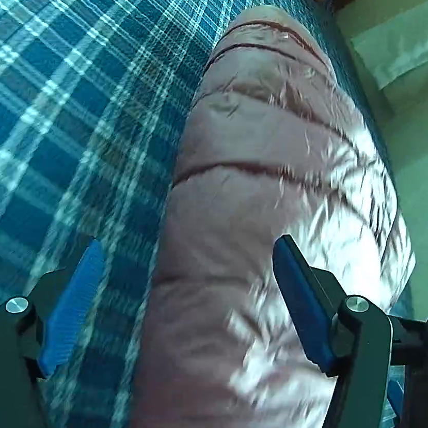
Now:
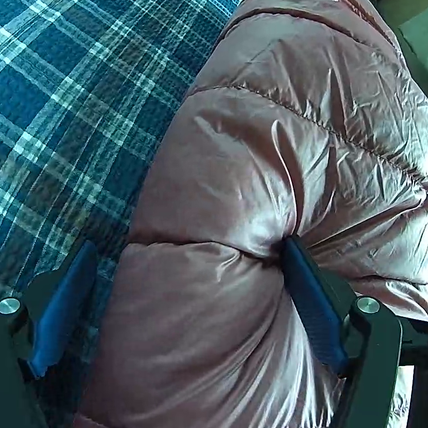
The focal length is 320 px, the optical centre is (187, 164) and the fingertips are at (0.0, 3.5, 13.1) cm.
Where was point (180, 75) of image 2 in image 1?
[181, 87]
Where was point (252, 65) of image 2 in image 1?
[237, 78]
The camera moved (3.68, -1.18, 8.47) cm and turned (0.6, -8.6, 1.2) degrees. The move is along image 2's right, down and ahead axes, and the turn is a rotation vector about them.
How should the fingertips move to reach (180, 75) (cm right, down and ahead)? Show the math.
Match in image 1: (181, 87)
Lens distortion: small
With the camera's turn undone = (181, 87) rotated by (-0.6, 8.6, -1.2) degrees = (228, 90)
Shift in x = 228 − 180 = 48 px
Pixels from centre = 228 − 187 = 41 px
Depth = (focal length × move right − pixels from centre × move ahead) / shift = (320 × 3.68 − 41 × 8.47) / 48 = (1177.6 − 347.27) / 48 = 830.33 / 48 = 17.3 cm
Right of the camera = (x − centre x) × depth / focal length = (180 − 187) × 17.3 / 320 = -0.4 cm
Down from the camera = (y − centre y) × depth / focal length = (75 − 164) × 17.3 / 320 = -4.8 cm
From the fingertips = (right, down, depth) − fingertips = (-0.4, -4.8, 17.3) − (0.0, 3.5, 13.1) = (-0.4, -8.3, 4.2) cm
If I closed now, would that point be between the fingertips? no
